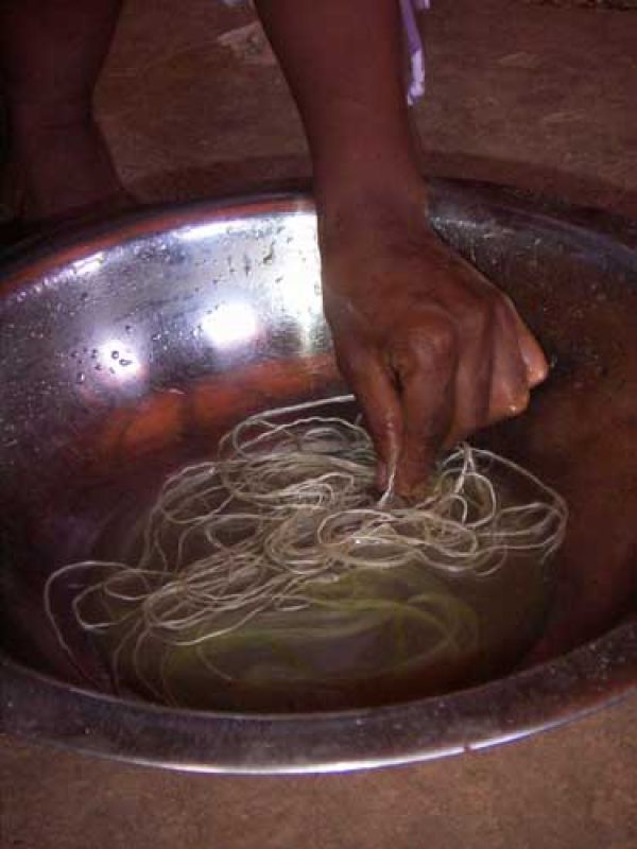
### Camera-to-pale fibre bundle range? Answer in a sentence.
The camera is 1.21 meters from the pale fibre bundle.

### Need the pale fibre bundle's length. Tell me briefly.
Best guess, 0.29 meters.

